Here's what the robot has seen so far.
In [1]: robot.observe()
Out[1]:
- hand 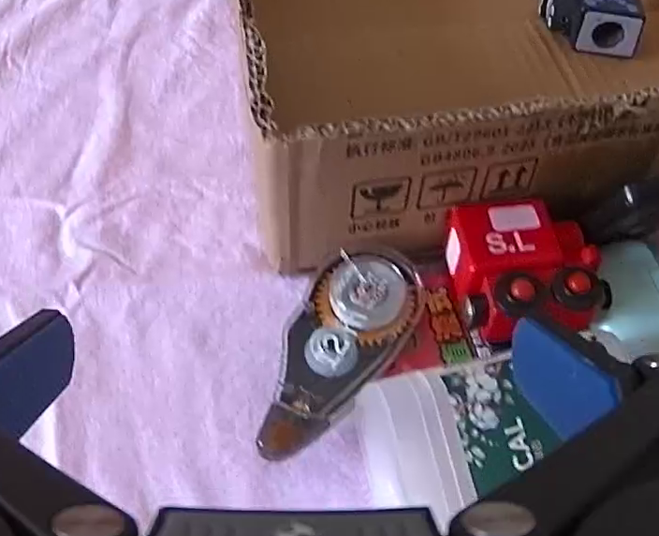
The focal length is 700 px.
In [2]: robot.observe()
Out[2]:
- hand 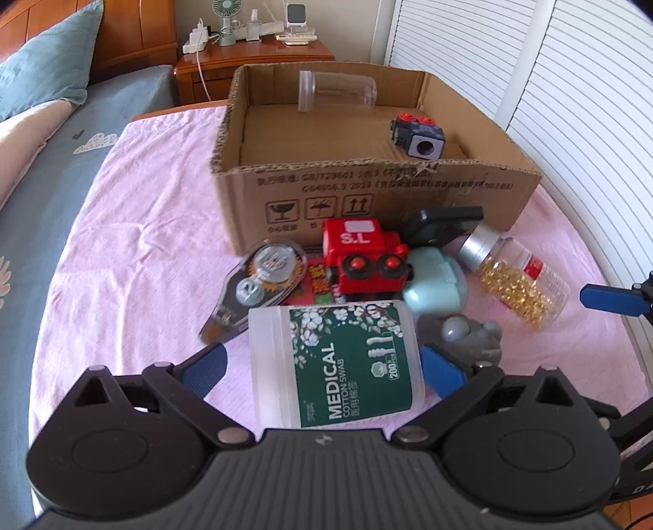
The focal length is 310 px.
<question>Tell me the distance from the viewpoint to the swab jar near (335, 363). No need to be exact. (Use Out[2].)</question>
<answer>5 in.</answer>
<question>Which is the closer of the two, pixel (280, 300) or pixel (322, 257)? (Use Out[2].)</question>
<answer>Pixel (280, 300).</answer>
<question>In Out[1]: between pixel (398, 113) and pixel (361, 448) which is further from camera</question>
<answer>Pixel (398, 113).</answer>
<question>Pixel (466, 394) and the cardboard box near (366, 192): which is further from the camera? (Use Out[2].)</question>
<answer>The cardboard box near (366, 192).</answer>
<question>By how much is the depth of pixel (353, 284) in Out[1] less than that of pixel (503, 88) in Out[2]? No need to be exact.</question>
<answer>12 in.</answer>
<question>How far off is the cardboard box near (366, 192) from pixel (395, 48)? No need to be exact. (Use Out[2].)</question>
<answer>48 in.</answer>
